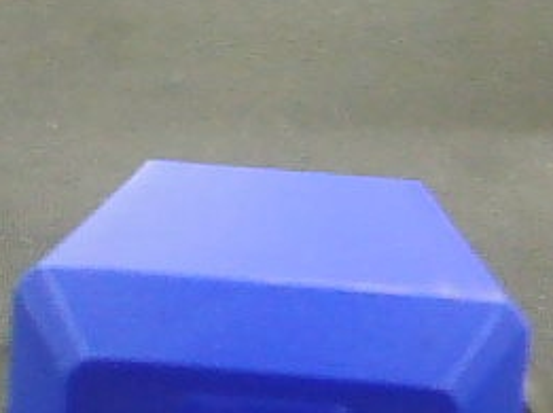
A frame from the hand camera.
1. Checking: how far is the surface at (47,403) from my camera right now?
8.8 centimeters
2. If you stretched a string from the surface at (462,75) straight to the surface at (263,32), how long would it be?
16.1 centimeters
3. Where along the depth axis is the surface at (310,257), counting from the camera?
10.1 centimeters
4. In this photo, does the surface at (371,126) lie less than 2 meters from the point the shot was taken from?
yes
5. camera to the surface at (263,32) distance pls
80.6 centimeters
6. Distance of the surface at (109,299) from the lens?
9.2 centimeters
